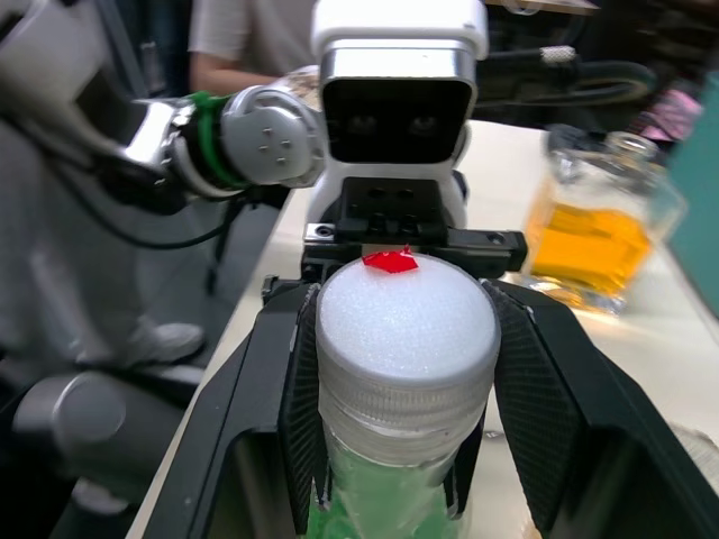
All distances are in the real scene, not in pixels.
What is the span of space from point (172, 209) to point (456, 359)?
0.293 meters

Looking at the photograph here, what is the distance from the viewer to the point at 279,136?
0.248 metres

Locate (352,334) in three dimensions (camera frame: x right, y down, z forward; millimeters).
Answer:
(-1, 13, 82)

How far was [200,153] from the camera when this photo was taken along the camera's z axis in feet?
0.907

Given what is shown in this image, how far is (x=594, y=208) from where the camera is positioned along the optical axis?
0.326m

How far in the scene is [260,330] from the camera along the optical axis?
76 millimetres

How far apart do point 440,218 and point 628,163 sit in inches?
9.47

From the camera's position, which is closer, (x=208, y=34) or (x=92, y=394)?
(x=92, y=394)

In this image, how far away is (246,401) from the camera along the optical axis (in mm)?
62

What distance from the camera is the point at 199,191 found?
0.302 meters

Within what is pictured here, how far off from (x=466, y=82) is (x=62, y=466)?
17.33 inches

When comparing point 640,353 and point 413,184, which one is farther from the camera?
point 640,353

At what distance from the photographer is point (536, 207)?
1.186 ft

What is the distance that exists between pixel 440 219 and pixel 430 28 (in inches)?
2.26

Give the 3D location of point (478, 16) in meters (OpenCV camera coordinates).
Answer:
(0.029, -0.061, 0.107)

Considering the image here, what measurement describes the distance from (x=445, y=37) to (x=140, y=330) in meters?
0.986

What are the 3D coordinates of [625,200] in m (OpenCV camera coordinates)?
(0.192, -0.047, 0.316)

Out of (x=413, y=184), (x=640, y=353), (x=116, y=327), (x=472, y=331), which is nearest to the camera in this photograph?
(x=472, y=331)

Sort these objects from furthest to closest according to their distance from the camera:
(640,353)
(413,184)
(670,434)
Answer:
1. (640,353)
2. (413,184)
3. (670,434)

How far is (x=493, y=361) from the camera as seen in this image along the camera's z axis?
3.25 inches

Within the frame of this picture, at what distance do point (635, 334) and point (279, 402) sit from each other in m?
0.384

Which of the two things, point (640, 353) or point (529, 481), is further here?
point (640, 353)

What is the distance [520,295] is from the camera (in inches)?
3.35
